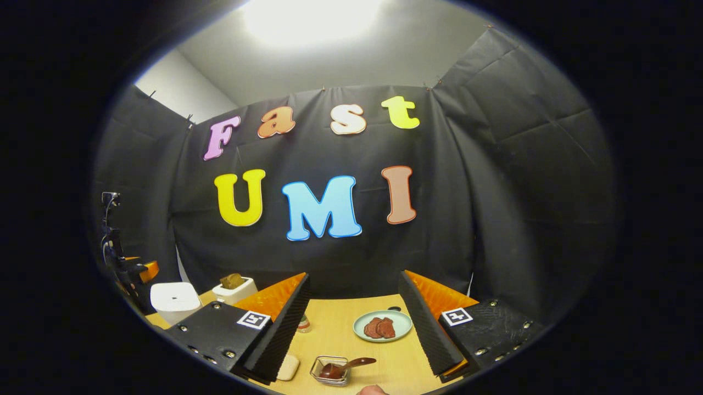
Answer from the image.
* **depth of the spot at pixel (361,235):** 30.8 in
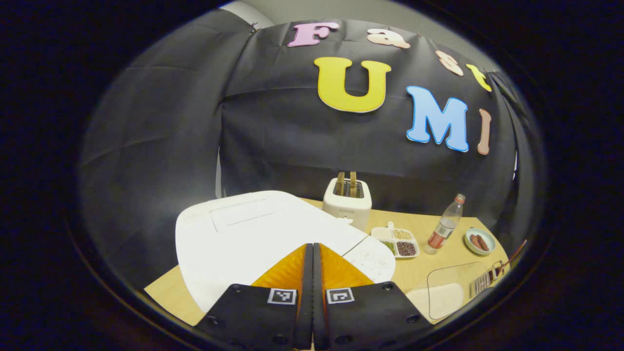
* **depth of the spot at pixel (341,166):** 26.7 in
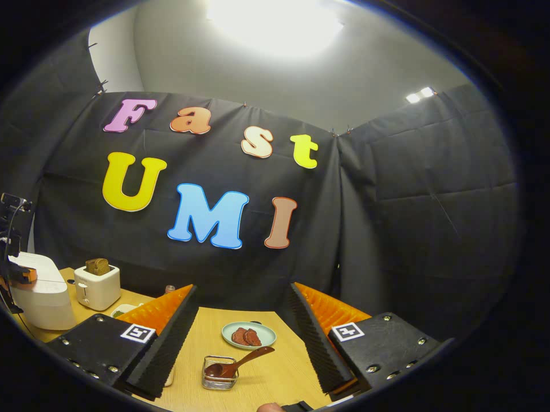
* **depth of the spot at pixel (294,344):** 18.6 in
